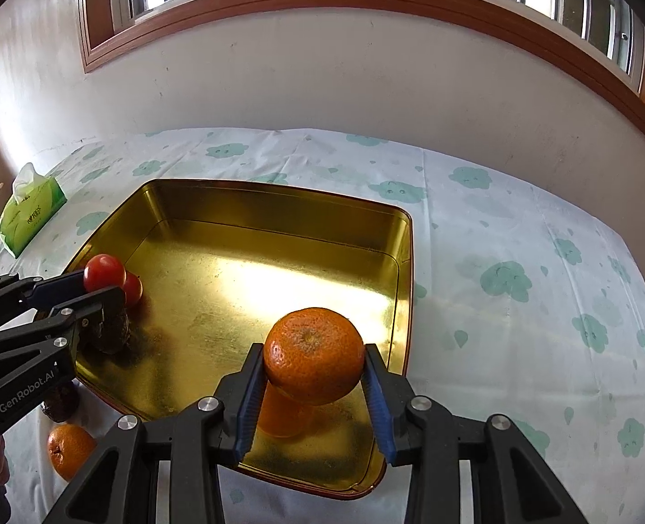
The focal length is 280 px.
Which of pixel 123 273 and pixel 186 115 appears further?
pixel 186 115

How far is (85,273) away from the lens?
0.133 meters

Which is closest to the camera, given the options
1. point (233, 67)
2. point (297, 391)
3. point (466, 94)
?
point (297, 391)

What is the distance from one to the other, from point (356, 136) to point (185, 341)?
35.0 centimetres

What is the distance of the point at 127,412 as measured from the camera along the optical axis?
9.1 cm

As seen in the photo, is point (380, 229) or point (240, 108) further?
point (240, 108)

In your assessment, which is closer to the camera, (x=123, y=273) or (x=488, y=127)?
(x=123, y=273)

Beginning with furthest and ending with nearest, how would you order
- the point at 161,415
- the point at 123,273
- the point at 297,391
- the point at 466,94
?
1. the point at 466,94
2. the point at 123,273
3. the point at 161,415
4. the point at 297,391

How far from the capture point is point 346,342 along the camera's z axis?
10.2cm

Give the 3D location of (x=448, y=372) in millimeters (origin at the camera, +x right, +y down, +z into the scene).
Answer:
(83, 70, 157)

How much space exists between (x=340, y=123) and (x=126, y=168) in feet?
1.296

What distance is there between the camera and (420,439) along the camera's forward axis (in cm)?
6.2

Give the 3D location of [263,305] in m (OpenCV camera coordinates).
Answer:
(-0.041, 0.030, 0.189)

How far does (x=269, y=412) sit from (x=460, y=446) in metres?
0.091

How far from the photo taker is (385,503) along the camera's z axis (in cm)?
10.3

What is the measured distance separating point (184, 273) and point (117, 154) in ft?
1.354

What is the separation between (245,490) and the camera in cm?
10.6

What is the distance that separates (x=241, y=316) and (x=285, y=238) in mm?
79

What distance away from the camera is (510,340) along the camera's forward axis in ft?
0.560

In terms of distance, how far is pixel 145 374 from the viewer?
0.147 metres

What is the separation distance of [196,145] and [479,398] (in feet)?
1.547

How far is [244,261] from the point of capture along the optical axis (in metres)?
0.216

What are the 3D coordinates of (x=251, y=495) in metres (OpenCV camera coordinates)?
(-0.036, 0.122, 0.104)
